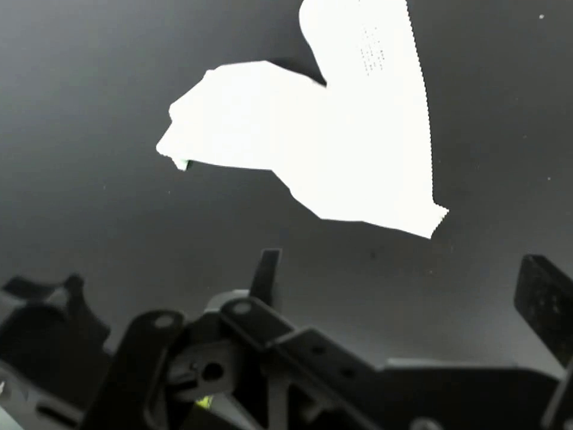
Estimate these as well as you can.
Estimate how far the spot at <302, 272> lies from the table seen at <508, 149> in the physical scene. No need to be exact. around 20 centimeters
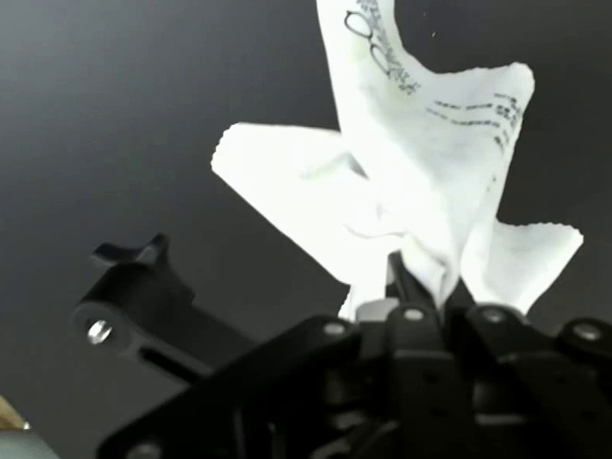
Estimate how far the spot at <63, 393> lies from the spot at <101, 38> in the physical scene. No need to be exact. around 40 centimeters
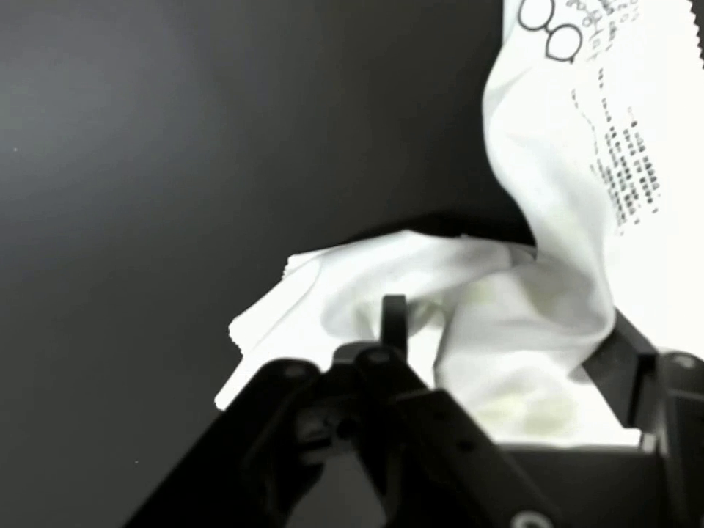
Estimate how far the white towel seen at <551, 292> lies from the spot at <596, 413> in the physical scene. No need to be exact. around 4 centimeters
